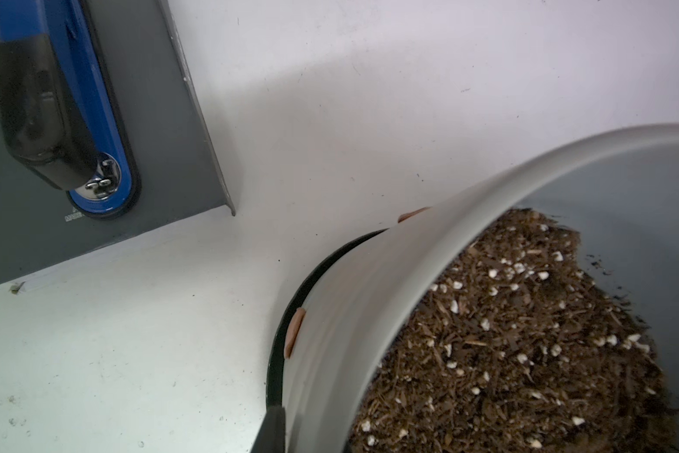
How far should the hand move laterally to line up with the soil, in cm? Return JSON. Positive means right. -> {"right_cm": 9.4}
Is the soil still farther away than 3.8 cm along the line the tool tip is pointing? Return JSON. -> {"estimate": false}
